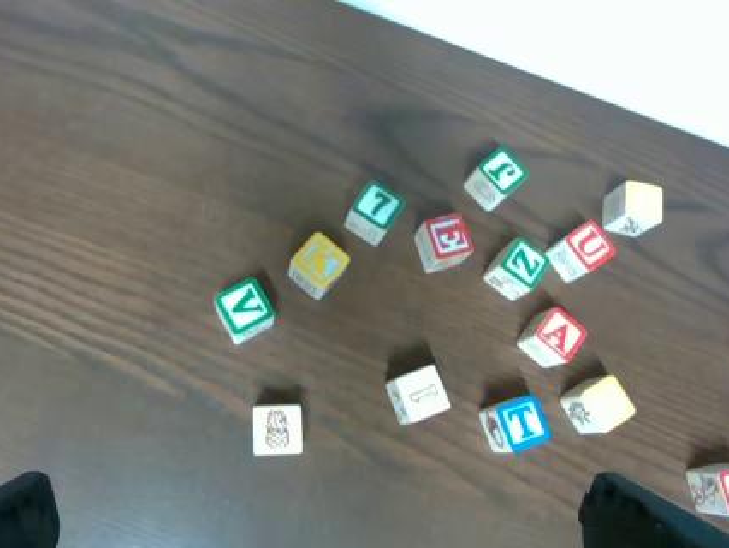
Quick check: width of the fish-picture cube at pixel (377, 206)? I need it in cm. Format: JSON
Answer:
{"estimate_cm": 3.0}
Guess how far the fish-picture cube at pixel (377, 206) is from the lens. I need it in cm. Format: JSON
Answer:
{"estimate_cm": 39.4}
